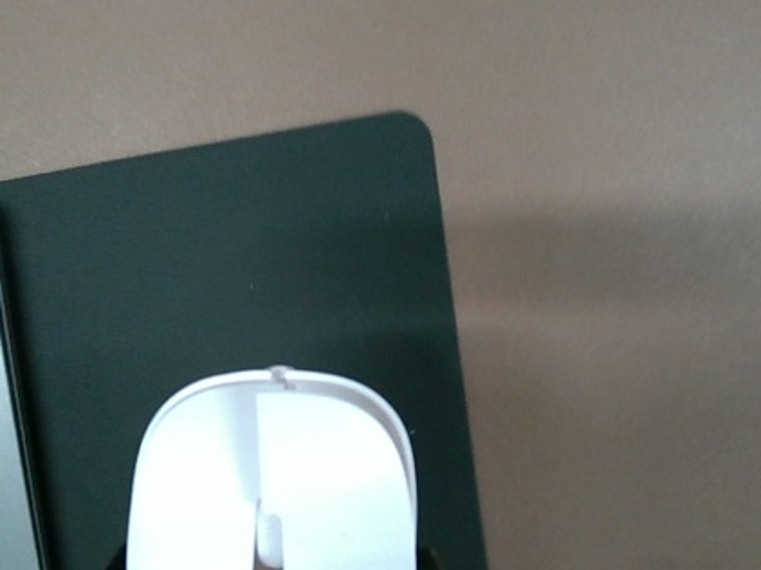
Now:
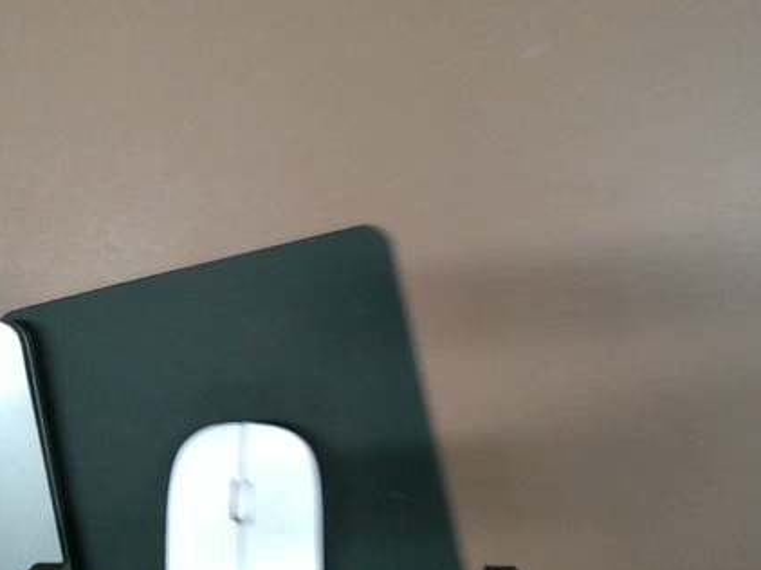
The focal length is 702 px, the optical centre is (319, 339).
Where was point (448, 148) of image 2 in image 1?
[509, 23]
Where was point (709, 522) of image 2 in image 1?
out of view
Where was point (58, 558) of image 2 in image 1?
[18, 480]
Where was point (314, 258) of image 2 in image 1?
[337, 148]
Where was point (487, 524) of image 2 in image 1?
[513, 473]
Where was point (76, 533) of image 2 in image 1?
[41, 451]
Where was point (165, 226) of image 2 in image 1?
[161, 96]
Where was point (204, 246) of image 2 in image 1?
[207, 123]
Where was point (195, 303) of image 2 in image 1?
[192, 192]
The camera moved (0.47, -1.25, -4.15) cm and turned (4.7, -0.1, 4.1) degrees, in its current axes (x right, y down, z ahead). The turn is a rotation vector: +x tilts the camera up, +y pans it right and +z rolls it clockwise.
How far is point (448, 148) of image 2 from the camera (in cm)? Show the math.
Match in image 1: (509, 23)
Lens distortion: small
With the camera's turn undone = (509, 23) rotated by (-4.7, 0.1, -4.1) degrees = (484, 78)
Parallax in y = 78 − 148 = -70 px
Pixels from centre = 78 − 339 = -261 px
Depth = (focal length × move down − pixels from centre × move ahead) ÷ parallax = (702 × (-1.25) − (-261) × (-4.15)) ÷ (-70) = (-877.5 − 1083.15) ÷ (-70) = -1960.65 ÷ (-70) = 28.0 cm
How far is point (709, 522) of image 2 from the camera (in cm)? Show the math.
Match in image 1: out of view, so can't triangulate
Depth by eye ≈ 27.8 cm
